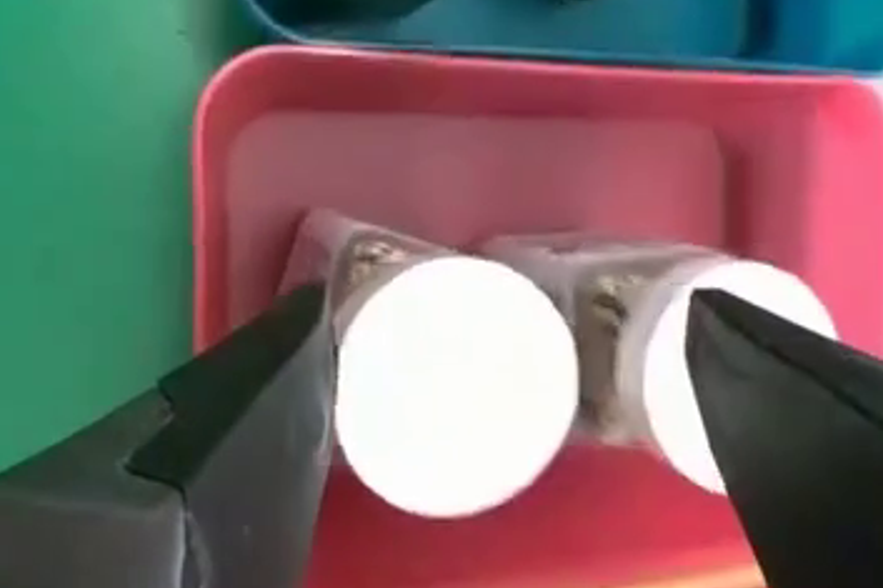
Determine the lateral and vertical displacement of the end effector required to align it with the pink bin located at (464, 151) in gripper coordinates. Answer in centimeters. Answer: Left 0.6 cm and down 2.4 cm.
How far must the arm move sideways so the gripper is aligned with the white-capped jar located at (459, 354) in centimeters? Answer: Left 0.9 cm.
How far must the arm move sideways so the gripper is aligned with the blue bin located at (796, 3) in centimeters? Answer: Right 10.1 cm.
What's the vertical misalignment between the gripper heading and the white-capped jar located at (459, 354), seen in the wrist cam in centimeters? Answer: Down 2.3 cm.
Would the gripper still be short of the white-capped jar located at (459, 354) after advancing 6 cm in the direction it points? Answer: No.
